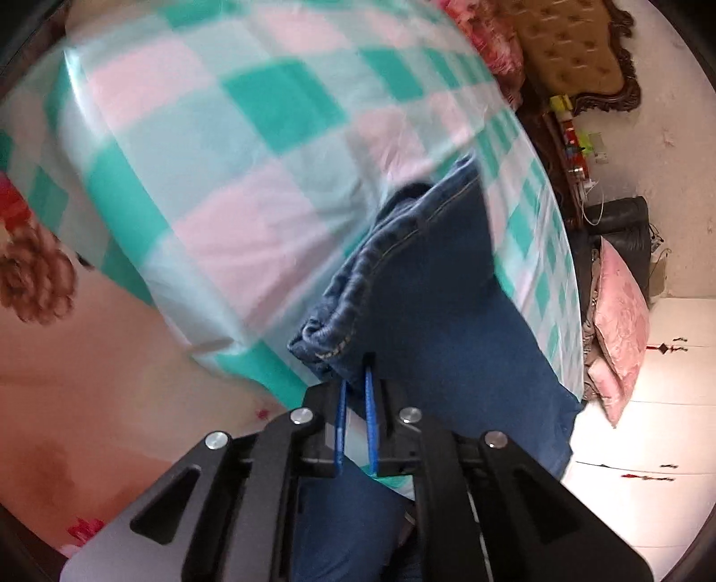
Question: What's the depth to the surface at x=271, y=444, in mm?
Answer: 61

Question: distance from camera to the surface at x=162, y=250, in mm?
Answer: 82

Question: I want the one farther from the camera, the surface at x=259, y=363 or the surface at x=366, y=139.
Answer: surface at x=366, y=139

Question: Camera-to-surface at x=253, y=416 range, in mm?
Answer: 120

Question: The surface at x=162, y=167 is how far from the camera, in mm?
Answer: 78

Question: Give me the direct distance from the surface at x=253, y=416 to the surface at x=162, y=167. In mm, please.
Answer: 119

